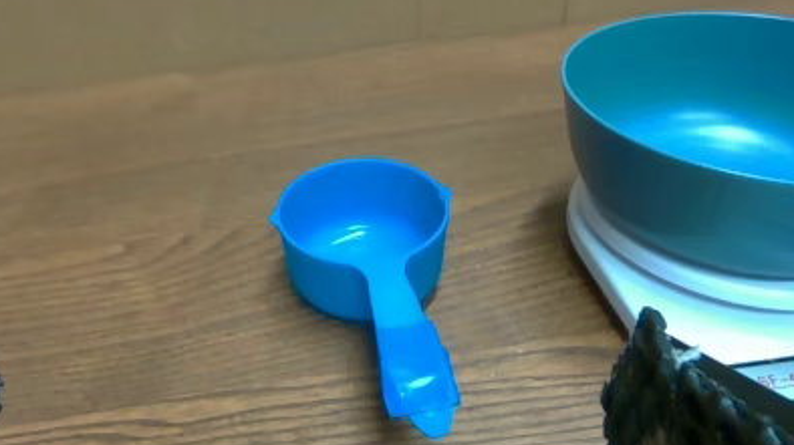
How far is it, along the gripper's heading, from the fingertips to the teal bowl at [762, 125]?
9.9 inches
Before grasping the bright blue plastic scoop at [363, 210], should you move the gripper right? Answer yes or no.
Yes
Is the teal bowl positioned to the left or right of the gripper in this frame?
Right
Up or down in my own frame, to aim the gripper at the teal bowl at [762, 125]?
Down
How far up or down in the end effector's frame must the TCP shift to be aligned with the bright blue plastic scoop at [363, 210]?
Down 5.2 inches
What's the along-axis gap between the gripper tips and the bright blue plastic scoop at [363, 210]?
9.5 inches
